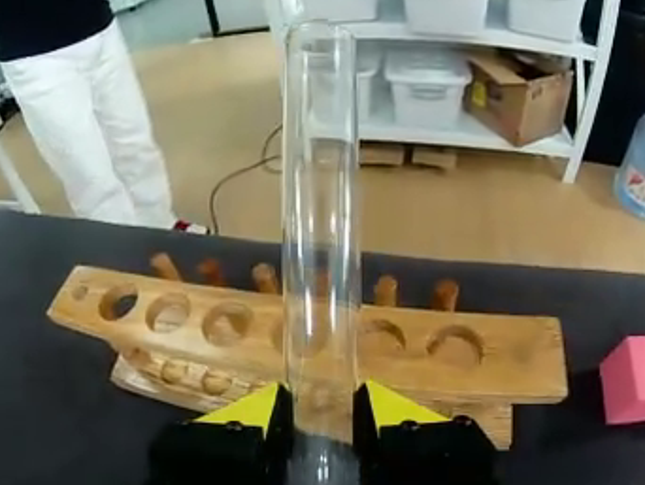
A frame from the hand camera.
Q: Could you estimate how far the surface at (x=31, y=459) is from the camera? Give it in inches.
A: 7.5 inches.
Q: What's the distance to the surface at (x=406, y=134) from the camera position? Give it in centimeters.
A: 143.2 centimeters.
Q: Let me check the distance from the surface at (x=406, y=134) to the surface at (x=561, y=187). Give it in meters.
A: 0.664 meters.
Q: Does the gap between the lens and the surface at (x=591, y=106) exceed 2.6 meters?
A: No.
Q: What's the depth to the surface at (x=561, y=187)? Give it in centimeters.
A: 137.5 centimeters.
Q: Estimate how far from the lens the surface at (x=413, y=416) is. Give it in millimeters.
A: 89 millimeters.
